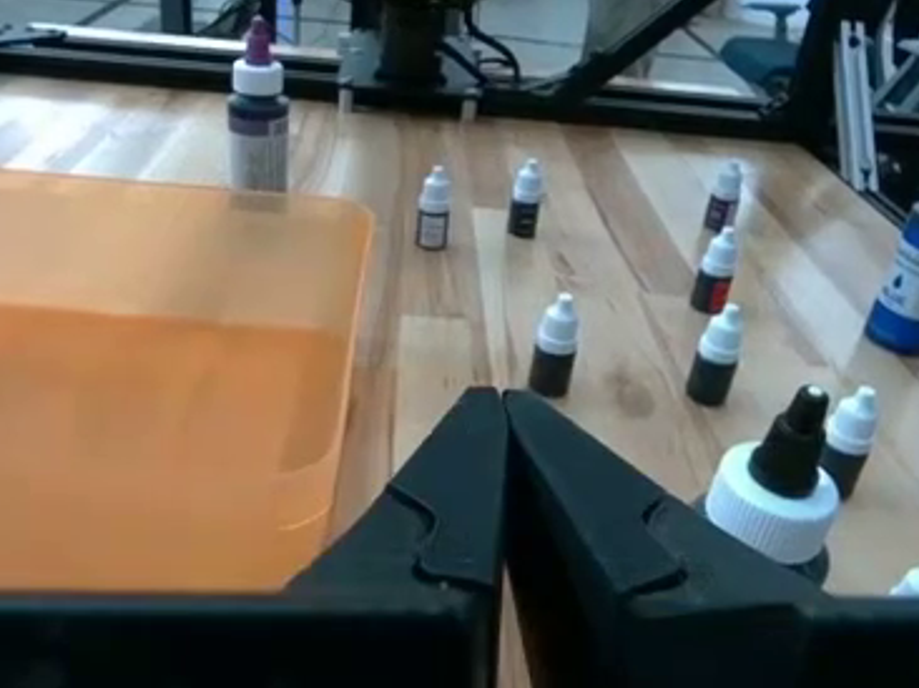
Suppose the robot wants the white cap at (x=779, y=523) dead centre in its view. Should it rotate the camera left or right? right
Is the strip of image to the left of the white cap at (x=779, y=523) narrower than the strip to its right? no
